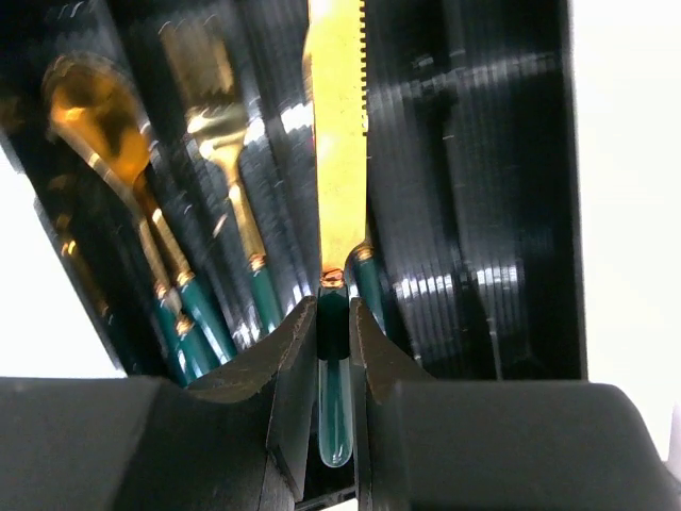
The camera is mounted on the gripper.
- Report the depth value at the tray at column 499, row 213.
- 235 mm
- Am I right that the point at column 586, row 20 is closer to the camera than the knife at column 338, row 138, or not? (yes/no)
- No
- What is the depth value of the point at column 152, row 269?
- 195 mm
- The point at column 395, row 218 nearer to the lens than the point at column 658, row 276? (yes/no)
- Yes
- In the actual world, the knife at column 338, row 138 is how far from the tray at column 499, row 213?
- 145 mm
